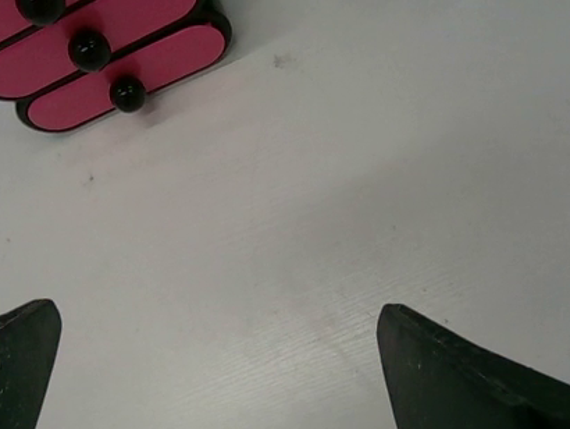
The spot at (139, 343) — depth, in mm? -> The estimated depth of the spot at (139, 343) from the camera is 414 millimeters.
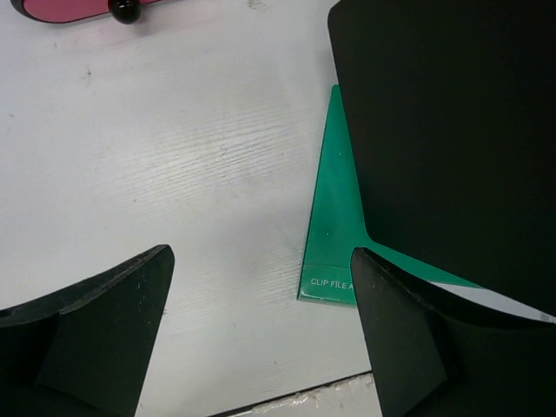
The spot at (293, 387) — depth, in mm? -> The estimated depth of the spot at (293, 387) from the camera is 402 millimeters.
